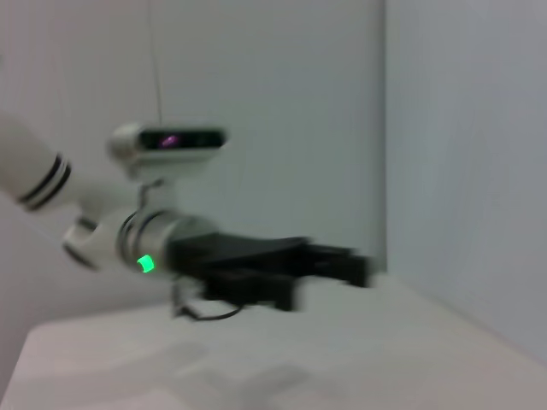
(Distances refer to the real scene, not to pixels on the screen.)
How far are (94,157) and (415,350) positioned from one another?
20.18 inches

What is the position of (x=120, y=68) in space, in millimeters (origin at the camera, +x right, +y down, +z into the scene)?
(-225, -196, 737)

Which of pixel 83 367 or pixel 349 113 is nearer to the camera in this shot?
pixel 83 367

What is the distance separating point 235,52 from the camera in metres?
0.773

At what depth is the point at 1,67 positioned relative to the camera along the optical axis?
70.1 centimetres

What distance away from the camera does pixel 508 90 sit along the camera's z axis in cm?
62.7

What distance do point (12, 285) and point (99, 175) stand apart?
205 millimetres

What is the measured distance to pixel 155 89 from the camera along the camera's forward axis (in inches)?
29.73

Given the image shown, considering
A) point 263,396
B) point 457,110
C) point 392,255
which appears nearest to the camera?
point 263,396

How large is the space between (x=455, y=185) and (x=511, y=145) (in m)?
0.116

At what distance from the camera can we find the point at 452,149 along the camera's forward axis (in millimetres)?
732

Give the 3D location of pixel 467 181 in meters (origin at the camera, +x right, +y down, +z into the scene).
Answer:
(0.255, -0.035, 0.707)

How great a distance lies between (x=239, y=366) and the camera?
23.64 inches

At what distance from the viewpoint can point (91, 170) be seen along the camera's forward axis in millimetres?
756

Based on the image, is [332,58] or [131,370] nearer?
[131,370]

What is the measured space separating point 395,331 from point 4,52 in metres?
0.634

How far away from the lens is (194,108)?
0.776 meters

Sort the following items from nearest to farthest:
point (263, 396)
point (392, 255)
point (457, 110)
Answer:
point (263, 396) → point (457, 110) → point (392, 255)

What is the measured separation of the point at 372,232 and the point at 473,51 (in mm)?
355

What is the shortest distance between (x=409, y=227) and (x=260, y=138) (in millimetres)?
284

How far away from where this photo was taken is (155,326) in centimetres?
70.1

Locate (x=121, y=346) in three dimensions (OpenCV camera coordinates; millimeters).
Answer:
(-197, 174, 652)
